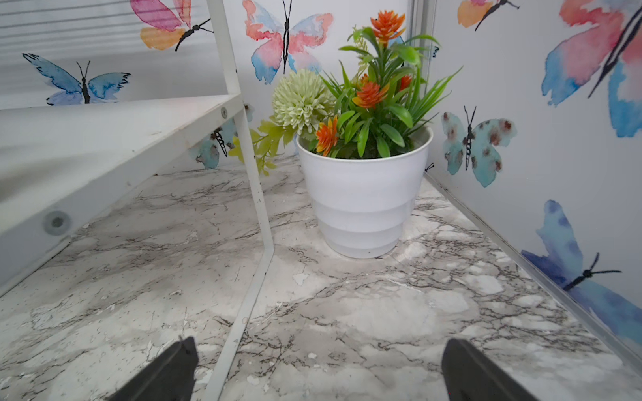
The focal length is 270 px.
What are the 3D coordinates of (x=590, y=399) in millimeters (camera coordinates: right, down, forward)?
(173, 120, 173)

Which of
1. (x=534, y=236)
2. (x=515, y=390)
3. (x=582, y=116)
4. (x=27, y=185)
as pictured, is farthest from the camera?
(x=534, y=236)

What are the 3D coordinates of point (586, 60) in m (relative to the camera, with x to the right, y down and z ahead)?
(0.244, -0.120, 0.255)

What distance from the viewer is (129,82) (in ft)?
1.394

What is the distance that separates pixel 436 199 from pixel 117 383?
0.381 meters

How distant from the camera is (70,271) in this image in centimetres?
29.7

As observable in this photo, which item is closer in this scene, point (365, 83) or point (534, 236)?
point (365, 83)

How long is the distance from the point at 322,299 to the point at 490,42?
0.360 metres

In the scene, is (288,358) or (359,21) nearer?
(288,358)

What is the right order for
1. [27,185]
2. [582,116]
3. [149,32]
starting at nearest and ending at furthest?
1. [27,185]
2. [582,116]
3. [149,32]

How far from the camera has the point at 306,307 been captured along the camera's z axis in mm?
241

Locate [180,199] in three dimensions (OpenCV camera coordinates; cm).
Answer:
(-22.8, -0.1, 42.1)

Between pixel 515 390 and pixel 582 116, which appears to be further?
pixel 582 116

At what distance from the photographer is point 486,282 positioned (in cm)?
25.3

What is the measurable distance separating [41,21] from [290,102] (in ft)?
1.374

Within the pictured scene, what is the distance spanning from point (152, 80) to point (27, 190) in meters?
0.416

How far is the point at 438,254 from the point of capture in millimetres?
285

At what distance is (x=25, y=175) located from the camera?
0.353ft

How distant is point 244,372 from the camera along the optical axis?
0.646 ft

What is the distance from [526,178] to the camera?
32.8 cm

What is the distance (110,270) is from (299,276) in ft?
0.729

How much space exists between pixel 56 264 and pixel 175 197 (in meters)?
0.164

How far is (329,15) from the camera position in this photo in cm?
43.5
